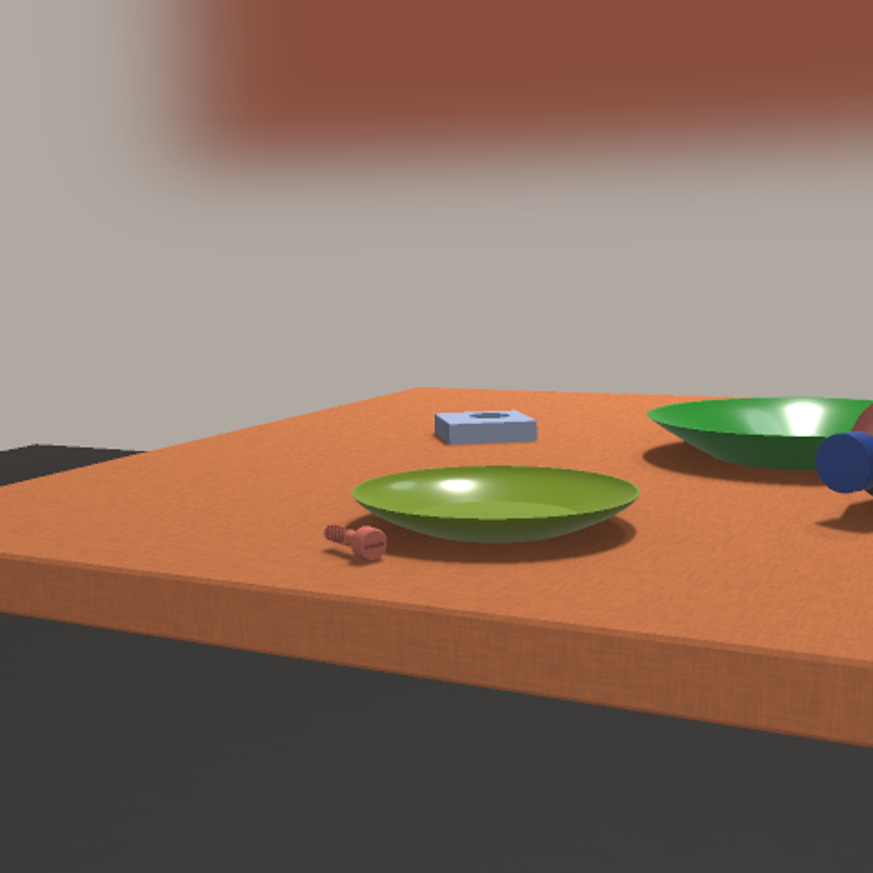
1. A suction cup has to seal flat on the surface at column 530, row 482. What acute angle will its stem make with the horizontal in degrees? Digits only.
58
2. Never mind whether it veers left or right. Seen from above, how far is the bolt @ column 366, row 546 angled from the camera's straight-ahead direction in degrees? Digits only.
38
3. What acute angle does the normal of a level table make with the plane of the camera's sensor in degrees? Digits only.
8
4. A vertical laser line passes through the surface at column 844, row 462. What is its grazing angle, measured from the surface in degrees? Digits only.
0
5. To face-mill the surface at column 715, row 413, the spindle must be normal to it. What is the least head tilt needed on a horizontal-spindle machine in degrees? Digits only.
57
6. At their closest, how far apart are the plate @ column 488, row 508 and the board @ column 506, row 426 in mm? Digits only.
202
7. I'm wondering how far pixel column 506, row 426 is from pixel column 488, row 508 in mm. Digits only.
254
